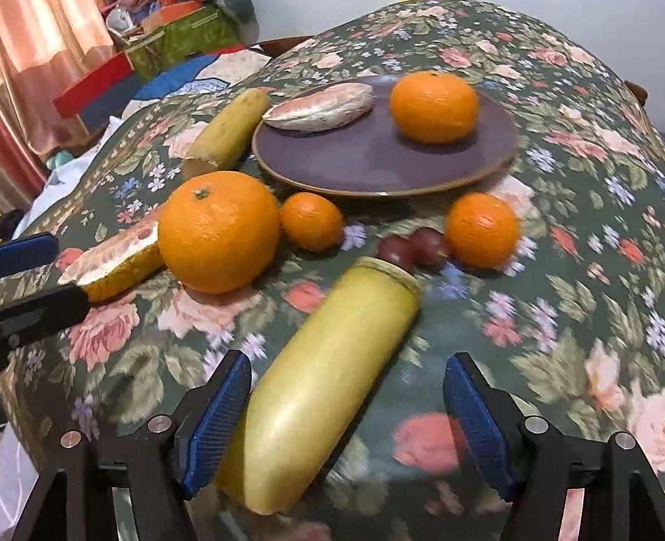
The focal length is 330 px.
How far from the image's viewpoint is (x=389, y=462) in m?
0.109

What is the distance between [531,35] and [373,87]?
369 mm

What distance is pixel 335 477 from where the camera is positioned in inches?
4.26

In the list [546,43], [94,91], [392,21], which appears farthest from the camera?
[94,91]

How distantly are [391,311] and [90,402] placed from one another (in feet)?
0.532

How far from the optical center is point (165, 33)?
1.050 meters

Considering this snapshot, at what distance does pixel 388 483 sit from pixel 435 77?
235 mm

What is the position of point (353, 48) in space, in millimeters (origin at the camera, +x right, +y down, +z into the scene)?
(28, -336, 423)

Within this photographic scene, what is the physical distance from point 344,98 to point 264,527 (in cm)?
27.7

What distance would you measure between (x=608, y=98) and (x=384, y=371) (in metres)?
0.467

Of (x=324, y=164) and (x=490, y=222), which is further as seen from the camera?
(x=324, y=164)

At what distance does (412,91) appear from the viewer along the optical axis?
7.69 inches

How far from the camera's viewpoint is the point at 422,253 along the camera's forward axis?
15.1 centimetres

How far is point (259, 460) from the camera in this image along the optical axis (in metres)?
0.092

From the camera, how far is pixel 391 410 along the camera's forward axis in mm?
122

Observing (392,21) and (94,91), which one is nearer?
(392,21)

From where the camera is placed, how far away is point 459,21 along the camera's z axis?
39.5 centimetres

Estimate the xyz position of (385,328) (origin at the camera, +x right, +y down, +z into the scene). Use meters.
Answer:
(0.020, 0.022, 0.122)

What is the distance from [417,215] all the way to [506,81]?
0.914 feet

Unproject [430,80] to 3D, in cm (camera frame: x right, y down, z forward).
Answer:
(6.5, -12.9, 19.3)

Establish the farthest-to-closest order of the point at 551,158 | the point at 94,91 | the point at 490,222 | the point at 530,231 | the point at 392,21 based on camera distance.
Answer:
1. the point at 94,91
2. the point at 392,21
3. the point at 551,158
4. the point at 530,231
5. the point at 490,222

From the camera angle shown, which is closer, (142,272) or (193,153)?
(142,272)

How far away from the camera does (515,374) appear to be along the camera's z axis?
0.121 metres
